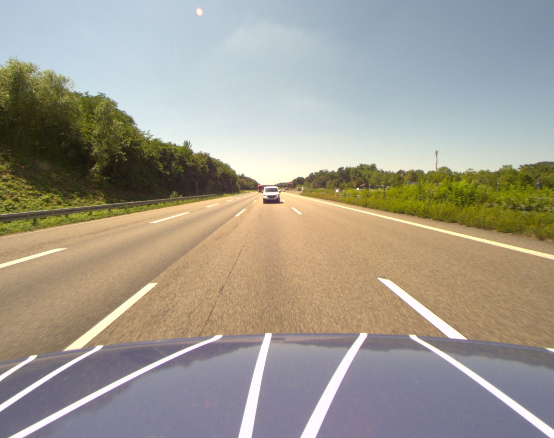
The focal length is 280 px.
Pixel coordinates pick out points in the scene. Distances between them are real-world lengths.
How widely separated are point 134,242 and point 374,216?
1168 cm

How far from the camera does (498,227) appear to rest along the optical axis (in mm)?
9172

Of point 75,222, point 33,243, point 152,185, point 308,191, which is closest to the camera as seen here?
point 33,243

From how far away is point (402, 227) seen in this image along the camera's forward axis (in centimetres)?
1125

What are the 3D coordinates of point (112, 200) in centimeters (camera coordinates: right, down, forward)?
(-1465, -168, 2435)

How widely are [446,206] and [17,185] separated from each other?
2450 cm

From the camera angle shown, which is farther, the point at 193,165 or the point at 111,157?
the point at 193,165

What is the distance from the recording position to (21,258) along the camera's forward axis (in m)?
7.25

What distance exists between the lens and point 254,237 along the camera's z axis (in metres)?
9.78

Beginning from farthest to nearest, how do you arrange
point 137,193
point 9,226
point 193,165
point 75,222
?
point 193,165, point 137,193, point 75,222, point 9,226

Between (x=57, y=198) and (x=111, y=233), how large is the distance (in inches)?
427

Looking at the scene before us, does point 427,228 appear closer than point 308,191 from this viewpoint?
Yes

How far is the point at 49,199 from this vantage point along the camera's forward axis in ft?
58.1

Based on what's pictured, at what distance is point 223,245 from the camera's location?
8.57 metres

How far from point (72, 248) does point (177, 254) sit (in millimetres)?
3666

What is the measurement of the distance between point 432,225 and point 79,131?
99.0 ft

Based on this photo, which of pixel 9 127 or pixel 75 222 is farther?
pixel 9 127

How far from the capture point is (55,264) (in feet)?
21.6

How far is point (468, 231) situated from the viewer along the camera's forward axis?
9.90 meters

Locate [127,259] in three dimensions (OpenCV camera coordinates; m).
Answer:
(-3.75, 0.98, 7.01)

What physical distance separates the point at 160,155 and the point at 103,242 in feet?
101

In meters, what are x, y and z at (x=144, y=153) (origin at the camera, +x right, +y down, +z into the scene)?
(-15.33, -7.56, 31.26)

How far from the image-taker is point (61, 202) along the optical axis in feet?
60.7
